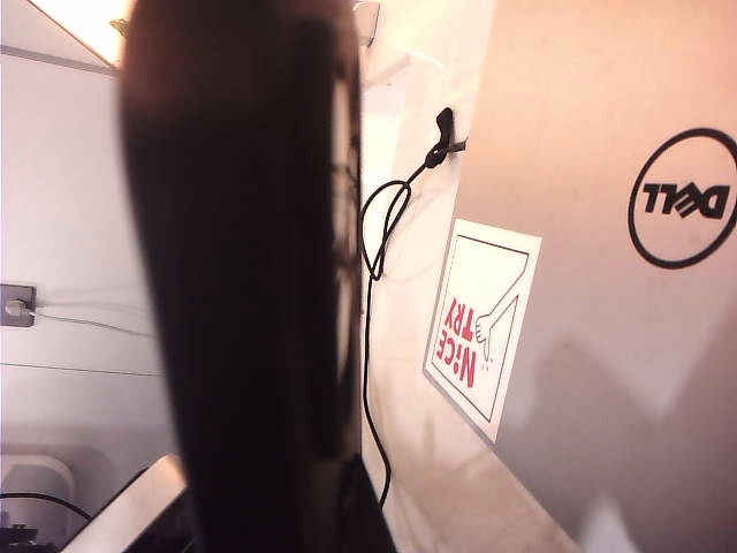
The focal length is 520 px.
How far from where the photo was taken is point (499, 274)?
242 mm

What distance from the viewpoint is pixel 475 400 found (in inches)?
9.80

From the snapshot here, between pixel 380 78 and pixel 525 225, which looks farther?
pixel 380 78

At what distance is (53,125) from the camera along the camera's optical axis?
1.023 metres

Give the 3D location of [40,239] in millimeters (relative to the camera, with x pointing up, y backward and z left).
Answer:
(72, -1057, 671)

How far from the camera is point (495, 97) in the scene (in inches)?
10.73

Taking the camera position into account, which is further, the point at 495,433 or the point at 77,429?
the point at 77,429

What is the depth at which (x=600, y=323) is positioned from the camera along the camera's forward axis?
6.86 inches

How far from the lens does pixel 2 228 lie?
1.041m

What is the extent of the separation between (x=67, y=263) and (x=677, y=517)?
3.866 feet

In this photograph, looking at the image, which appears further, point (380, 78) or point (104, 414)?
point (104, 414)

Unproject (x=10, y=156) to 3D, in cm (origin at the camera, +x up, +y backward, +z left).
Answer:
(23.0, -101.8, 70.7)

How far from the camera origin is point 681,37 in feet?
0.516

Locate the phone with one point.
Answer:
(249, 277)

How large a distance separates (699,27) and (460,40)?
0.265m

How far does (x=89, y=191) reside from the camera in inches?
41.65

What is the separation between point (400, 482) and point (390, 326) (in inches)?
5.05

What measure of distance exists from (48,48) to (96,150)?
194 mm
